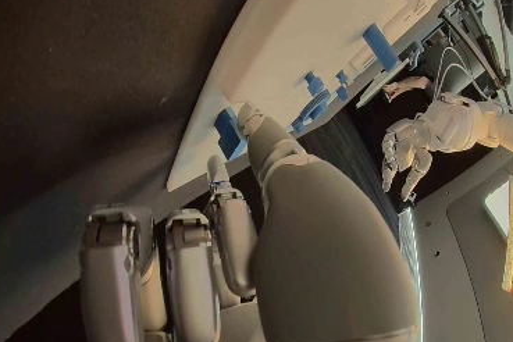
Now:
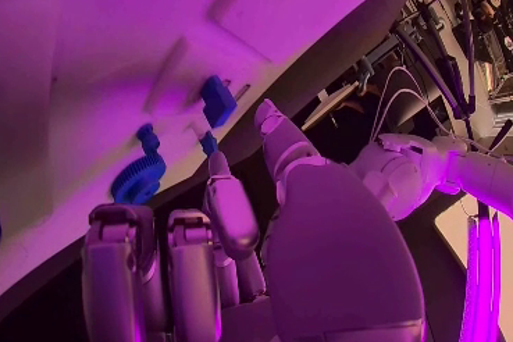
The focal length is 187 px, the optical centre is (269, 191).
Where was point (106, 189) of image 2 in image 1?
[303, 106]
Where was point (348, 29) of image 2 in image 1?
[414, 26]
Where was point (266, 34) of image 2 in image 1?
[390, 37]
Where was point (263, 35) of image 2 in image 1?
[389, 37]
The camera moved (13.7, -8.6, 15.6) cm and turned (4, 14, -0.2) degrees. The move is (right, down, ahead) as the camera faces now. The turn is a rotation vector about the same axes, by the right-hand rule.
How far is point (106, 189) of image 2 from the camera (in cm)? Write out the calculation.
Same point in image 1: (303, 106)
Lens distortion: too large to triangulate
Estimated depth ~ 13.6 cm
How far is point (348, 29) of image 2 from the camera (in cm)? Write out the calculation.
Same point in image 1: (414, 26)
Lens distortion: too large to triangulate
Estimated depth ~ 23.0 cm
